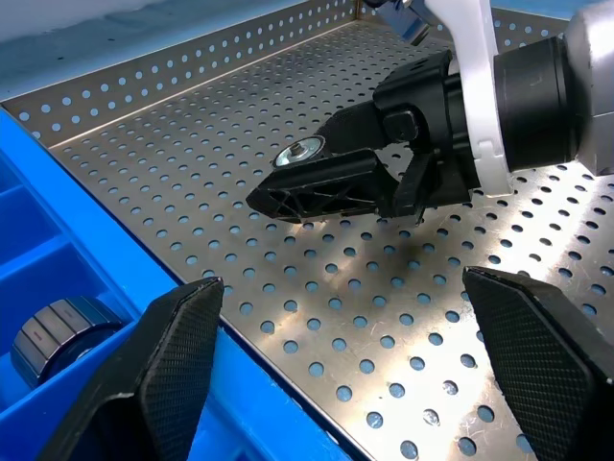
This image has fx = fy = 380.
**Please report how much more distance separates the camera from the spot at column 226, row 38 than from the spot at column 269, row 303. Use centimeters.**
18.6

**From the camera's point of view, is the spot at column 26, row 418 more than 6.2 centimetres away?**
Yes

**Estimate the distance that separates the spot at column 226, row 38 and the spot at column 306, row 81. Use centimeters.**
9.7

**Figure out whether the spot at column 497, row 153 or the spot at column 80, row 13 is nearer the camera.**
spot at column 497, row 153

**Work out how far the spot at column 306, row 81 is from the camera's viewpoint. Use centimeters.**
40.0

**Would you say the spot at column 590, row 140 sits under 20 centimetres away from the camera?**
Yes

